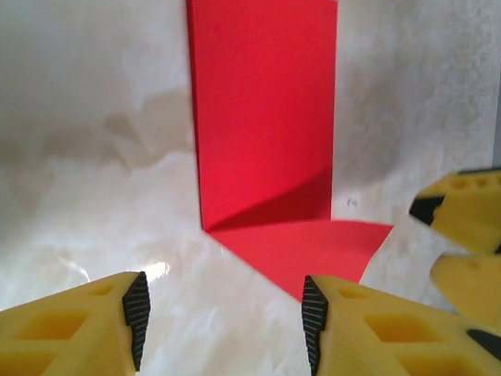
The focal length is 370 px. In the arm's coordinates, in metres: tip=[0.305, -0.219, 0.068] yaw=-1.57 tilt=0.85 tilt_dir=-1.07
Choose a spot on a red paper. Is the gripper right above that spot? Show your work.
Red paper: at (263, 38)
Going straight down, the gripper lands at: (121, 243)
Offset right in the picture ≈ 0.071 m
Offset up in the picture ≈ 0.083 m
Picture right, in the arm's axes = (cos(yaw), sin(yaw)) = (cos(-1.57), sin(-1.57)) = (0.001, -1.000)
Picture up, in the arm's axes = (-sin(yaw), cos(yaw)) = (1.000, 0.001)
Move = offset right * picture right + offset up * picture up = 0.071 * (0.001, -1.000) + 0.083 * (1.000, 0.001) = (0.083, -0.071) m
Target = tip + move = (0.305, -0.219) + (0.083, -0.071) = (0.388, -0.290) m
Distance to move = sqrt(0.083^2 + (-0.071)^2) = 0.109 m
Lined up (within 0.02 m)? 0.109 >= 0.02, so no
